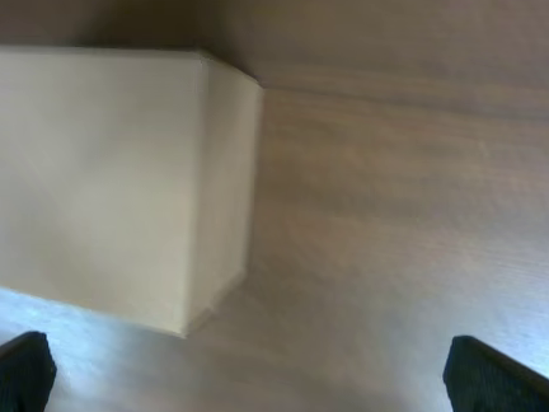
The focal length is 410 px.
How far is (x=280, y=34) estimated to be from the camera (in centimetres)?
27.6

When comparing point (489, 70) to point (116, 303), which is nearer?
point (116, 303)

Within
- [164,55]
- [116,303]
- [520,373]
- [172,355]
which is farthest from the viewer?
[172,355]

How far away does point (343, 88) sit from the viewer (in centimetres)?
27.0

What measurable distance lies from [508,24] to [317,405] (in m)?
0.277

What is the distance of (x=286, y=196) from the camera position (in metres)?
0.288

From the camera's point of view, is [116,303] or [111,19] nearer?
[116,303]

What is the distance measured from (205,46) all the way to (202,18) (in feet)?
0.064

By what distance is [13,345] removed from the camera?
0.259 feet

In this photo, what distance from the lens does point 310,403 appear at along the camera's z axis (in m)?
0.303

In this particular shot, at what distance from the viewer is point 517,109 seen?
0.815 ft

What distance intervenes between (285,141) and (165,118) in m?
0.108

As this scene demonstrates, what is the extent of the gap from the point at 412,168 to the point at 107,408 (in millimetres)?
318

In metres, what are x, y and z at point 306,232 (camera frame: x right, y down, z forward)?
(0.022, 0.018, 0.288)

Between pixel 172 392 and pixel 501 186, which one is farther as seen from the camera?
pixel 172 392

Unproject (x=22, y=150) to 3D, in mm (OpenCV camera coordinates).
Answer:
(-137, -30, 215)

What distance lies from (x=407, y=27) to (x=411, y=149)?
0.075m

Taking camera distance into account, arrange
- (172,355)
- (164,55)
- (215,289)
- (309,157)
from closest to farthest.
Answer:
1. (164,55)
2. (215,289)
3. (309,157)
4. (172,355)

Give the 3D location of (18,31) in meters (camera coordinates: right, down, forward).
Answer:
(-0.213, -0.146, 0.327)

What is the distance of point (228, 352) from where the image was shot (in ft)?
1.034

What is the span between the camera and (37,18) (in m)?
0.321

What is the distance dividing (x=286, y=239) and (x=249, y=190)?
44 millimetres

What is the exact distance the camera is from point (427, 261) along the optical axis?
0.271m
